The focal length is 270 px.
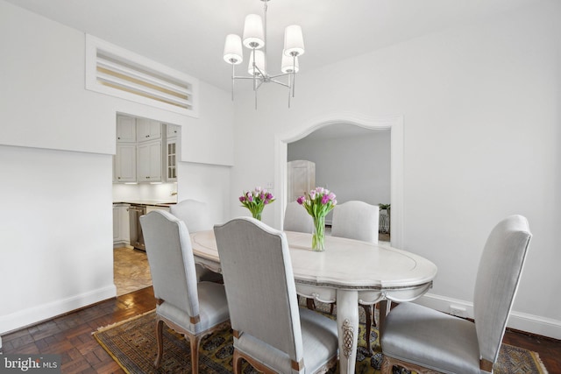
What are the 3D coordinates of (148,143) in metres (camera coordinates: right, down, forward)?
(-2.53, -0.84, 5.11)

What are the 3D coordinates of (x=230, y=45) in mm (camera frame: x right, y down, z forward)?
(-409, -1145, 2162)

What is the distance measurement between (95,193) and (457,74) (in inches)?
151

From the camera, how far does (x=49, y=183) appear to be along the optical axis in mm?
2504

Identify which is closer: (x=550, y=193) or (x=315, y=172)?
(x=550, y=193)

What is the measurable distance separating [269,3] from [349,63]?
135 centimetres

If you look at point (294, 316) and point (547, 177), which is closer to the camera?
point (294, 316)

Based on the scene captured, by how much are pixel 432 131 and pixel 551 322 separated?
6.10 feet

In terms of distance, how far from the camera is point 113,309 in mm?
2658

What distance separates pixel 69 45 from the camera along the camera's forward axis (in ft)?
8.41

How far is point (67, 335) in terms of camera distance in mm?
2182

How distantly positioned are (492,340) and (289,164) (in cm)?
658

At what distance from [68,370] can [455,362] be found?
2.28 m

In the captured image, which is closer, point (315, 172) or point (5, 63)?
point (5, 63)

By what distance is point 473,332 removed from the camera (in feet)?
4.36

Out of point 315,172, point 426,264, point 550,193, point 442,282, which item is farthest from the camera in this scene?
point 315,172

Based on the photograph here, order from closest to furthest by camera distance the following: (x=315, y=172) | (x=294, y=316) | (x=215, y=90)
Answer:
(x=294, y=316), (x=215, y=90), (x=315, y=172)

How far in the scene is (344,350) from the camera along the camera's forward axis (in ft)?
4.26

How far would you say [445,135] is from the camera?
2604mm

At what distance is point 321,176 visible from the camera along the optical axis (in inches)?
319

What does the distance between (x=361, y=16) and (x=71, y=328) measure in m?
3.74

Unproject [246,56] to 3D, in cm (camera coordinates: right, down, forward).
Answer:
(-40, -154, 314)

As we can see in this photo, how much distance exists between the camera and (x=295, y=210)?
298 cm
